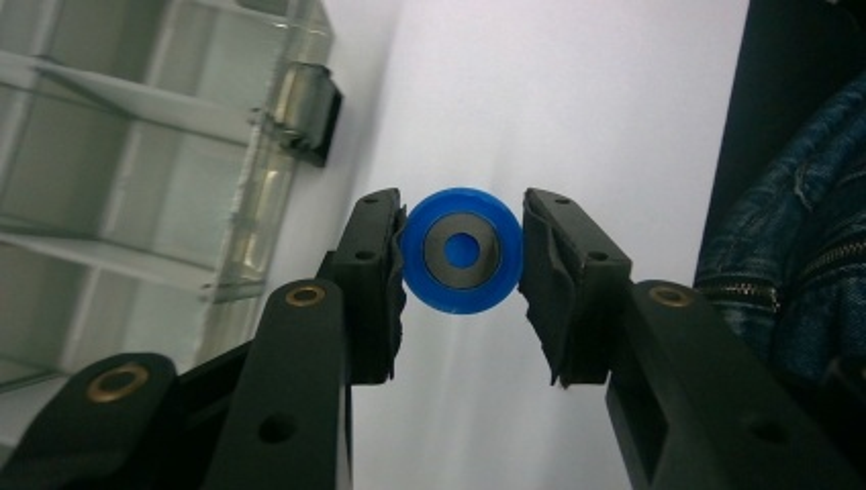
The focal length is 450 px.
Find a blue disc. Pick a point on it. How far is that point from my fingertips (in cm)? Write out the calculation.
Where the fingertips would meet: at (452, 225), depth ≈ 10.8 cm
Blue disc: at (460, 243), depth ≈ 9.6 cm
Ahead = object depth - fingertip depth = 9.6 - 10.8 = -1.2 cm
Right of the fingertips ≈ 0.1 cm
Down from the fingertips ≈ 0.4 cm
Total distance = sqrt(ahead^2 + right^2 + down^2) = sqrt((-1.2)^2 + 0.1^2 + 0.4^2) = 1.3 cm
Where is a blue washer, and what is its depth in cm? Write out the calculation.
Location: (452, 201)
Edges: (461, 188), (461, 313)
Apparent span = 313 - 188 = 125 px
Actual span ≈ 2.7 cm
Distance = focal length * actual span / apparent span = 450 * 2.7 / 125 = 9.7 cm
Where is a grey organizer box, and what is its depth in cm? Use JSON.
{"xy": [146, 170], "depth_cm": 16.0}
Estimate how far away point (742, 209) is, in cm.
23.0
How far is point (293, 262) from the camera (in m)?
0.158
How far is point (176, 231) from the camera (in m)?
0.158
